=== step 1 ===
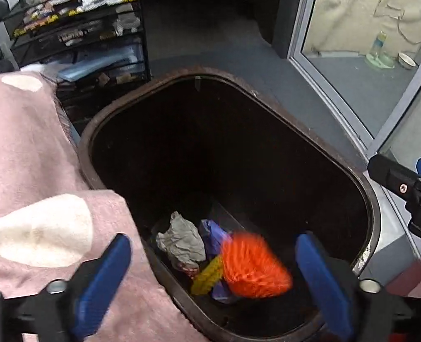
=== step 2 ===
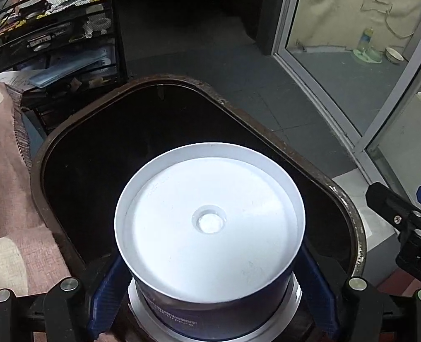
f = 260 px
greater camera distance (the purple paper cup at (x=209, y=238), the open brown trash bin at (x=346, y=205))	the open brown trash bin
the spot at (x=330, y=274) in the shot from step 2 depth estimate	3.0 inches
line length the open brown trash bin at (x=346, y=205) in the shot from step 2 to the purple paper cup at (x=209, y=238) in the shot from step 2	6.6 inches
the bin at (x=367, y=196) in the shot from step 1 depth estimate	8.5 inches
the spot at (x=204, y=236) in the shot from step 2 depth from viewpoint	3.2 inches
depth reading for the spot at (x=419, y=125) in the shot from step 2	28.1 inches
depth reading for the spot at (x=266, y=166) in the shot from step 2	3.7 inches
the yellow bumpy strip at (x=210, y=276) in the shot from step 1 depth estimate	14.7 inches
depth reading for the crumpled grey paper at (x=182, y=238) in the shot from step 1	16.3 inches
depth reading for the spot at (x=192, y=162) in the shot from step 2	3.9 inches
